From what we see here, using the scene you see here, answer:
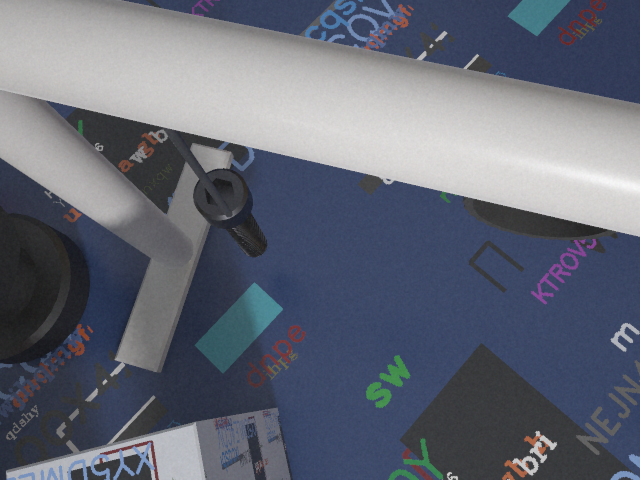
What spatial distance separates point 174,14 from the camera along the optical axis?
12.1cm

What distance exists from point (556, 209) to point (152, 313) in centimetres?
30.4

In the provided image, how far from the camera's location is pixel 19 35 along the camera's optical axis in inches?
4.73

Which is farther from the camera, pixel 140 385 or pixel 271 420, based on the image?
pixel 140 385

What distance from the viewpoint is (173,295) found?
1.209 ft

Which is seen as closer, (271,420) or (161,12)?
(161,12)

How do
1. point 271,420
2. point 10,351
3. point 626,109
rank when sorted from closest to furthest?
1. point 626,109
2. point 271,420
3. point 10,351

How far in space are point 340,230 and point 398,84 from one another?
277 mm

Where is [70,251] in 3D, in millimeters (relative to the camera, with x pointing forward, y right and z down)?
(368, -167, 8)

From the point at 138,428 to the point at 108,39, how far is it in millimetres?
301

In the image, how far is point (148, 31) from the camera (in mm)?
117

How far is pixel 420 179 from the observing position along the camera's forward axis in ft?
0.384

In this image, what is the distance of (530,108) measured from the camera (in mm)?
107

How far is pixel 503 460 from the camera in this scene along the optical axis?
1.115 ft

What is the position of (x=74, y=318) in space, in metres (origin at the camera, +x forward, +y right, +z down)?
(0.368, -0.164, 0.052)

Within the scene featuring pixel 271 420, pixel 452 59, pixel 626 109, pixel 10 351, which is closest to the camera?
pixel 626 109

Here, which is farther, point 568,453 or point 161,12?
point 568,453

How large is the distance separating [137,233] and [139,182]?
4.76 inches

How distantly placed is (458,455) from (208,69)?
11.98 inches

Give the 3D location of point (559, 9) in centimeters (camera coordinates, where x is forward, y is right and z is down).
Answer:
(42.3, 18.4, -17.7)

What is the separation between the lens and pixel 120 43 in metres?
0.117

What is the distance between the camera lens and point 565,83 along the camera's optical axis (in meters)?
0.406

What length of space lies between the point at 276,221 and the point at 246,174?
4.3 centimetres
